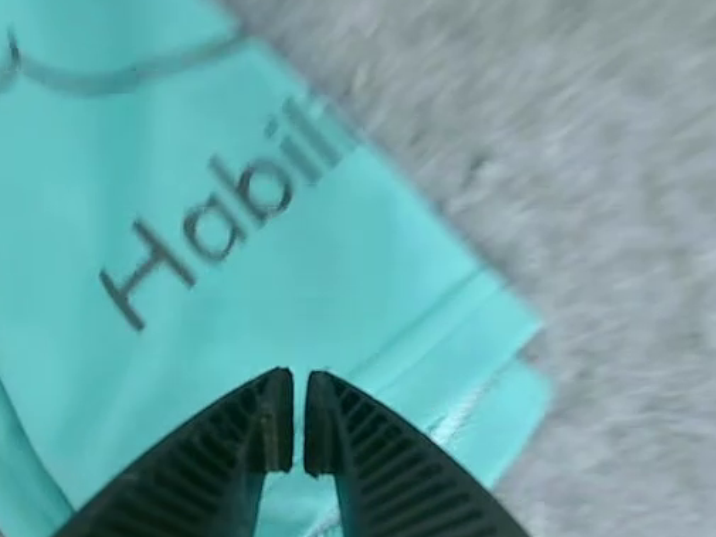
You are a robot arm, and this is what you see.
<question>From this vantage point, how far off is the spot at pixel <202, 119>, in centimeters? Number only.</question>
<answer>15.4</answer>
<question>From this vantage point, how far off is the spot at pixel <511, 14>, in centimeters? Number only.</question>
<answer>16.0</answer>
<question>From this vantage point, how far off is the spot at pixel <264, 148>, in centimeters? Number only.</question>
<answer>15.2</answer>
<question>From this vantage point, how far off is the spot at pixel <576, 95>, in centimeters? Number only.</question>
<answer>16.0</answer>
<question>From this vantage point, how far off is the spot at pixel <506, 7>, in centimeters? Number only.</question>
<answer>16.0</answer>
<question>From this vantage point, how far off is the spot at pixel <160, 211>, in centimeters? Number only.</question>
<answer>15.1</answer>
